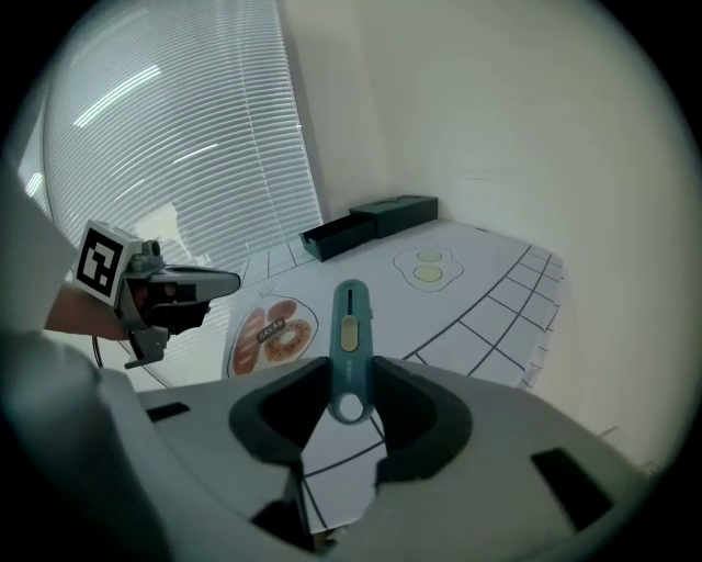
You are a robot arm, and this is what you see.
If you measured from the camera, how much farther would the surface at (238,193) be than the surface at (476,254), in inches? A rough figure will do. Leave out the unit. Answer: 6
Give the pixel coordinates of the utility knife. Answer: (348,323)
Point to the white gridded table cloth, then give the depth in inches. Answer: (482,302), 7 inches
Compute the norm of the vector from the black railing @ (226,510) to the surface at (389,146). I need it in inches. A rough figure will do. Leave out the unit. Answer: no black railing visible
